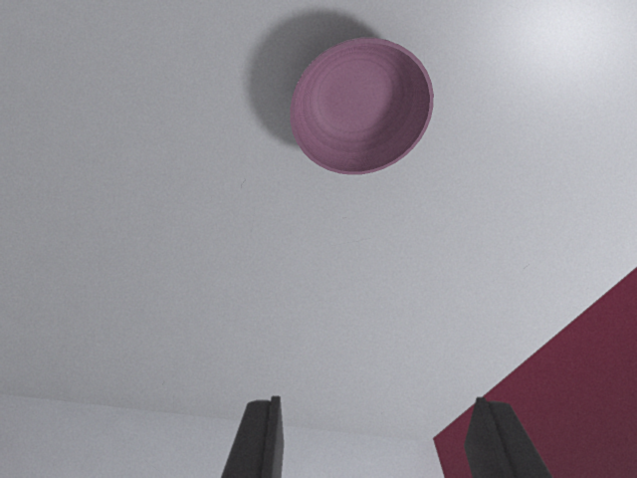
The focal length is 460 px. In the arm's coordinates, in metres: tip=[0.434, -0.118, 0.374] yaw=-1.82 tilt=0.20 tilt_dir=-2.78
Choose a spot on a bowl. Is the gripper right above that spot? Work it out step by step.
Bowl: pixel (361, 106)
Going straight down, the gripper lands at: (289, 4)
Error right in the image ≈ 0.055 m
Error up in the image ≈ -0.078 m
Image right, in the arm's axes = (cos(yaw), sin(yaw)) = (cos(-1.82), sin(-1.82)) = (-0.247, -0.969)
Image up, in the arm's axes = (-sin(yaw), cos(yaw)) = (0.969, -0.247)
Move = error right * image right + error up * image up = 0.055 * (-0.247, -0.969) + (-0.078) * (0.969, -0.247) = (-0.089, -0.034) m
New position = tip + move = (0.434, -0.118) + (-0.089, -0.034) = (0.345, -0.152) m
Length of the move = sqrt((-0.089)^2 + (-0.034)^2) = 0.095 m
Lined up (within 0.02 m)? 0.095 >= 0.02, so no
